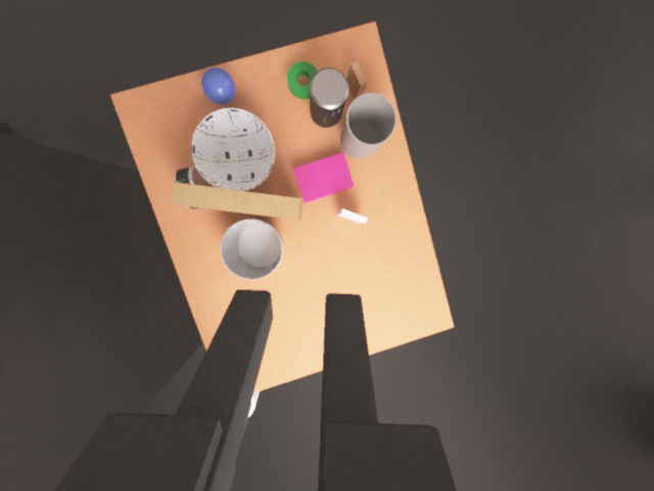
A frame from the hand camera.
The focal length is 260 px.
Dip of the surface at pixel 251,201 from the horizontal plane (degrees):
0
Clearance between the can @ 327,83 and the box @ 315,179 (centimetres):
6.6
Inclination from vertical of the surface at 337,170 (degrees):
90
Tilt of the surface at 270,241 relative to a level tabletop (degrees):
0
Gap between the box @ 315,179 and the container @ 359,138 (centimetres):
1.0
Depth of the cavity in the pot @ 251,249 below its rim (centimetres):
9.4
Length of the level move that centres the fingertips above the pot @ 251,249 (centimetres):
11.3
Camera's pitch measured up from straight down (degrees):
7
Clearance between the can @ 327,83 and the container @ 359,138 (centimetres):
1.4
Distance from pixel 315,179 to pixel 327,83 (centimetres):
18.4
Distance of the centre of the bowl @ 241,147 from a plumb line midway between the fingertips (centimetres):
22.5
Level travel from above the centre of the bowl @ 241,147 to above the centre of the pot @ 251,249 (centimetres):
20.0
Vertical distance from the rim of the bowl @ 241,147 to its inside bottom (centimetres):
7.2
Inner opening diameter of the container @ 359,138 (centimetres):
9.0
